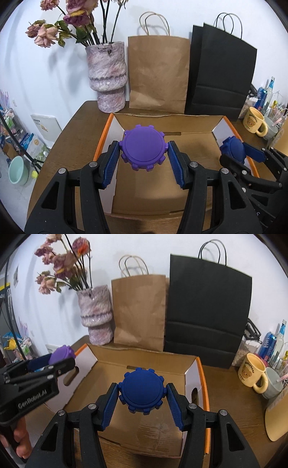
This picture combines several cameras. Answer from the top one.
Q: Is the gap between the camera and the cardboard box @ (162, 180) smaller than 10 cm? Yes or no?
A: no
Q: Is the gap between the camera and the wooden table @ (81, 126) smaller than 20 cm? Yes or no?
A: no
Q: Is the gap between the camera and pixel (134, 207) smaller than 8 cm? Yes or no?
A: no
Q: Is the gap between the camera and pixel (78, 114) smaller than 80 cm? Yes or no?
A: yes
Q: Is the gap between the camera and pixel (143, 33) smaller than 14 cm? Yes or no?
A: no
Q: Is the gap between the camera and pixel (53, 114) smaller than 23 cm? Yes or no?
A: no
